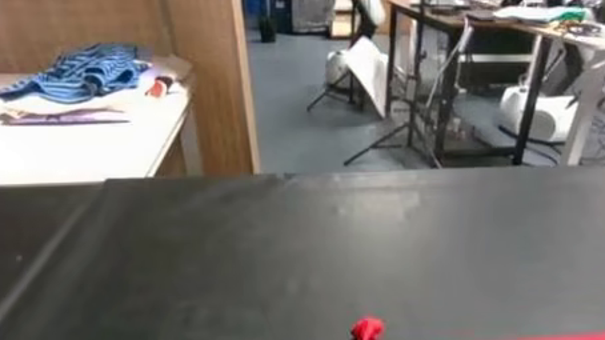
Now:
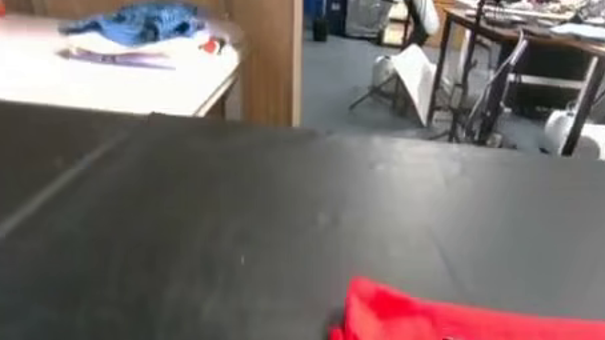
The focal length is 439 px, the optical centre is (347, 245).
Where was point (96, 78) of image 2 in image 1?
[44, 143]
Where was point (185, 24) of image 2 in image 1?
[128, 72]
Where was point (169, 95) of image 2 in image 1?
[122, 152]
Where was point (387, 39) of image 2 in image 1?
[335, 32]
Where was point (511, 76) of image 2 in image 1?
[461, 58]
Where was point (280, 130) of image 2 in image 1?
[240, 179]
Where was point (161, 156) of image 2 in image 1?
[123, 232]
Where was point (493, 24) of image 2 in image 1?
[438, 13]
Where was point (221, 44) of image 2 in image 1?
[168, 84]
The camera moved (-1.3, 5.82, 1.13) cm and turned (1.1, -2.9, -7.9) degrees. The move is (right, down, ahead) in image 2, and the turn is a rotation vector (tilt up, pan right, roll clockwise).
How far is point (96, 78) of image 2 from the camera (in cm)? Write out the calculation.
In image 1: (44, 143)
Lens distortion: small
Corrected for the turn = (44, 143) rotated by (-1.1, 2.9, 7.9) degrees = (93, 117)
Parallax in y = 117 - 78 = 39 px
Pixels from centre = 117 - 245 = -128 px
Depth = (focal length * move down - pixels from centre * move ahead) / parallax = (439 * 5.82 - (-128) * 1.13) / 39 = (2554.98 - (-144.64)) / 39 = 2699.62 / 39 = 69.2 cm
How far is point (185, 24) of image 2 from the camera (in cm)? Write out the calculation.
In image 1: (128, 72)
Lens distortion: small
Corrected for the turn = (128, 72) rotated by (-1.1, 2.9, 7.9) degrees = (181, 59)
Parallax in y = 59 - 24 = 35 px
Pixels from centre = 59 - 245 = -186 px
Depth = (focal length * move down - pixels from centre * move ahead) / parallax = (439 * 5.82 - (-186) * 1.13) / 35 = (2554.98 - (-210.18)) / 35 = 2765.16 / 35 = 79.0 cm
